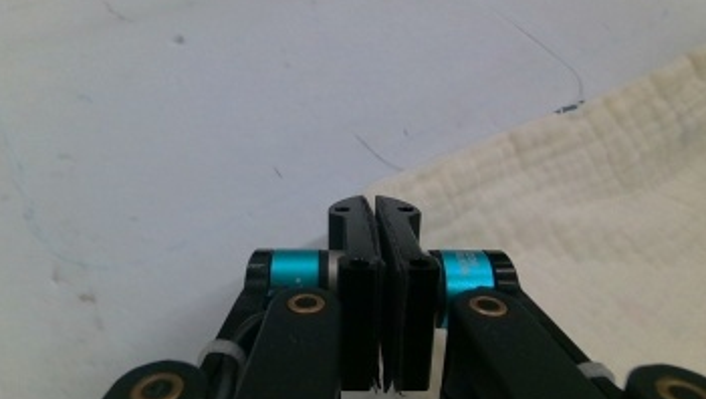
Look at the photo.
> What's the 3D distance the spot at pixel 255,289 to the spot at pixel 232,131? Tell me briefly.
~12.7cm
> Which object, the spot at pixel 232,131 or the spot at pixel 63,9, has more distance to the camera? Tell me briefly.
The spot at pixel 63,9, by depth.
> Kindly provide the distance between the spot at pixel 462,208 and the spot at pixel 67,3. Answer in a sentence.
It comes to 23.1cm.
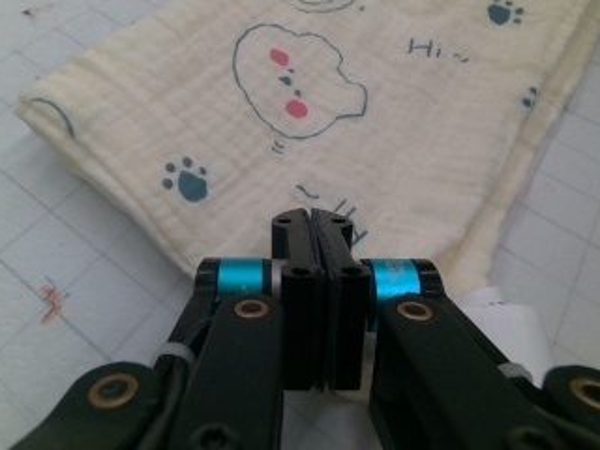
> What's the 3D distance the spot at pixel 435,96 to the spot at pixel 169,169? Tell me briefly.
~11.4cm
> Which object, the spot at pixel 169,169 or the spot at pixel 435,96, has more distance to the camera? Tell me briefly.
The spot at pixel 435,96, by depth.
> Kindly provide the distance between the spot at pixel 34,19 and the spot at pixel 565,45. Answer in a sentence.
It comes to 23.6cm.
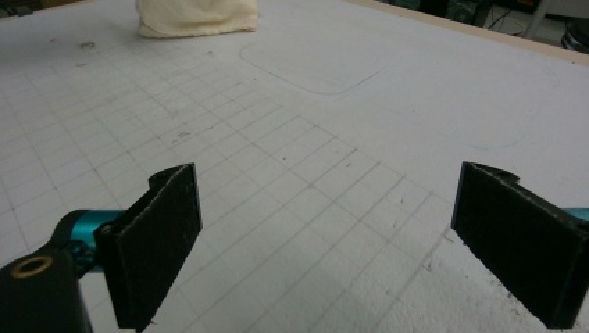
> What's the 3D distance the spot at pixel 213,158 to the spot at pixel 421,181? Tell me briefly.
~13.9cm
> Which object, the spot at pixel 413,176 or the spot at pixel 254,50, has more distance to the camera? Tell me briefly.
The spot at pixel 254,50, by depth.
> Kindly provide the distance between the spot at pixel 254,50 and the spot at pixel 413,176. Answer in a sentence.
It comes to 23.0cm.
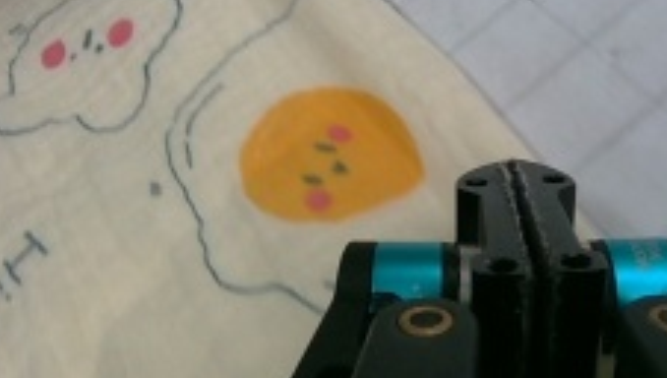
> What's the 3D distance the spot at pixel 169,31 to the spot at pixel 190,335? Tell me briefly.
~8.0cm
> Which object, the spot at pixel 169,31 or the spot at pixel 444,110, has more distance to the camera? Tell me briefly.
The spot at pixel 169,31, by depth.
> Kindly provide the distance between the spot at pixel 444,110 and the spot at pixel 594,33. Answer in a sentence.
It comes to 3.3cm.
